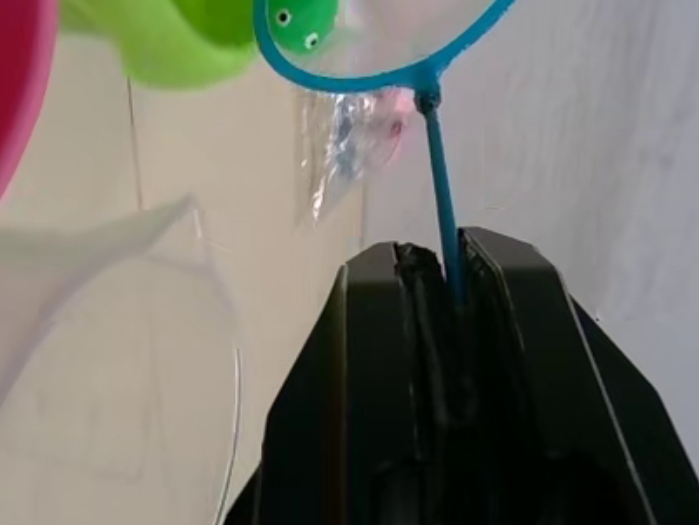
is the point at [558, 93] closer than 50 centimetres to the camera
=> no
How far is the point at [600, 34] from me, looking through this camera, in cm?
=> around 65.0 centimetres
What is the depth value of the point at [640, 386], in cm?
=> around 6.4 centimetres
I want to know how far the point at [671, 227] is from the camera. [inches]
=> around 26.5 inches
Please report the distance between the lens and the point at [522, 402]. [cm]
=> around 6.1 centimetres
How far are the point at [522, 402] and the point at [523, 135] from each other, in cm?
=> around 67.0 centimetres
